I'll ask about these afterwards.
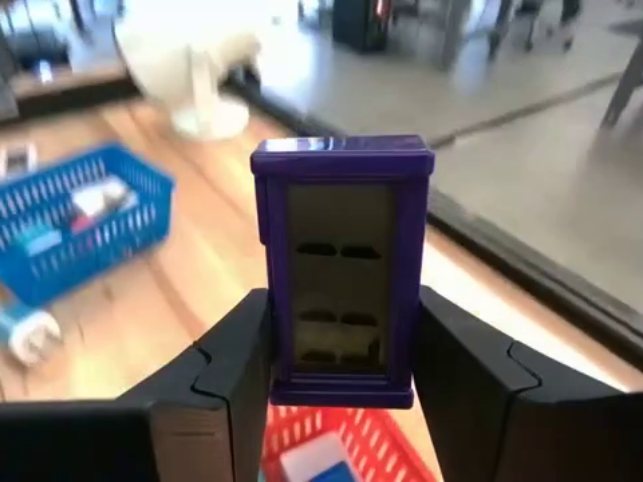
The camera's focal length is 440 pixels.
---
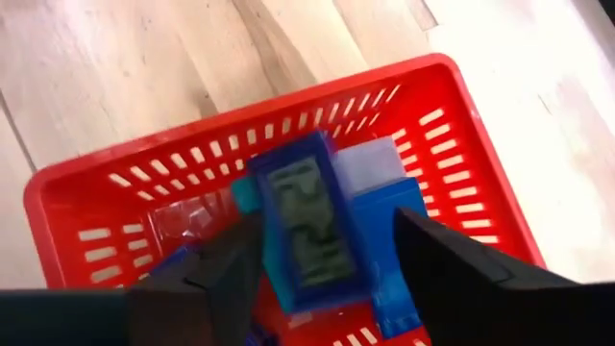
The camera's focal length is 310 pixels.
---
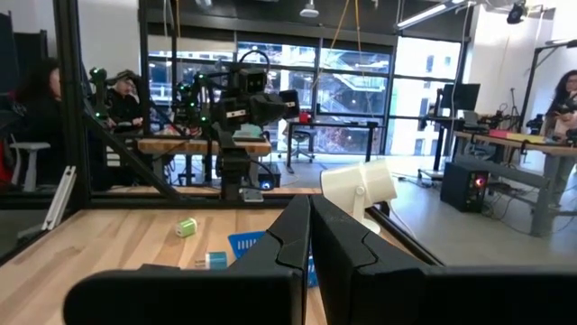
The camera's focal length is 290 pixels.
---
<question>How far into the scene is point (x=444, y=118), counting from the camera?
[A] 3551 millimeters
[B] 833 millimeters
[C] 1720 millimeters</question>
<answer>A</answer>
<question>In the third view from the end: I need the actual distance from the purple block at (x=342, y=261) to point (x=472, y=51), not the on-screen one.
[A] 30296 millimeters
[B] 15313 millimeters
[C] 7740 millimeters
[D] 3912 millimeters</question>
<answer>D</answer>
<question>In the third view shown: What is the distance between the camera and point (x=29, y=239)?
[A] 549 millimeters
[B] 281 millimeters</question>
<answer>A</answer>
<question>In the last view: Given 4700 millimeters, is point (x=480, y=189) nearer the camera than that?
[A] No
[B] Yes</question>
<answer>B</answer>
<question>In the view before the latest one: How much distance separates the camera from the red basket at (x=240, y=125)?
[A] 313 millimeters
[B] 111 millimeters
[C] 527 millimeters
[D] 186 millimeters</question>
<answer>B</answer>
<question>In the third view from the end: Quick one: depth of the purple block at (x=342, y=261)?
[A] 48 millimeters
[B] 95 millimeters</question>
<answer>B</answer>
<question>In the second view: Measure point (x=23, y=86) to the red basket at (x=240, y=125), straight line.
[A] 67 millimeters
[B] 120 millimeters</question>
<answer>B</answer>
